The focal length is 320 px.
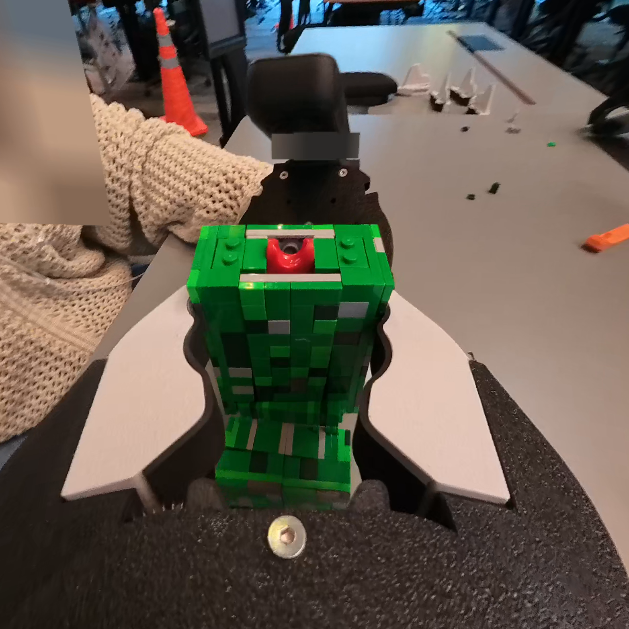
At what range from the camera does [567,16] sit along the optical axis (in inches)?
119.22

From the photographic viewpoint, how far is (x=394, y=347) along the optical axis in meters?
0.096

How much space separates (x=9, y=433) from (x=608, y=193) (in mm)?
733

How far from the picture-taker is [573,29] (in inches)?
121.20

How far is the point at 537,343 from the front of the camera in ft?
0.887

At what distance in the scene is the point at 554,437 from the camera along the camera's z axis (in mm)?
221

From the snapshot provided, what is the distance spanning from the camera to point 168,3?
8.944 ft

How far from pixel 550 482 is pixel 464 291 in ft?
0.869

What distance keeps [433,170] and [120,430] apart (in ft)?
1.646

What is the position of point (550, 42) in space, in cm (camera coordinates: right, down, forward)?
(233.7, -273.0, 342.9)

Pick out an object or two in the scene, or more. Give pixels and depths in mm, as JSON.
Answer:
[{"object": "red socket", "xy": [287, 259], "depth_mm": 106}]

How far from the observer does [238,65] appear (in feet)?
3.389

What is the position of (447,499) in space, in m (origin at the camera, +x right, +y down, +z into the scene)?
(0.024, 0.034, 0.061)

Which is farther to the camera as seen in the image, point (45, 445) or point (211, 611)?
point (45, 445)

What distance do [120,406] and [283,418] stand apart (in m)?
0.098

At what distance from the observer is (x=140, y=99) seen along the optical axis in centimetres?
292.9

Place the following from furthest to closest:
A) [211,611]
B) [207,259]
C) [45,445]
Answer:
[207,259]
[45,445]
[211,611]

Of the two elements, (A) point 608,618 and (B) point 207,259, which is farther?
(B) point 207,259
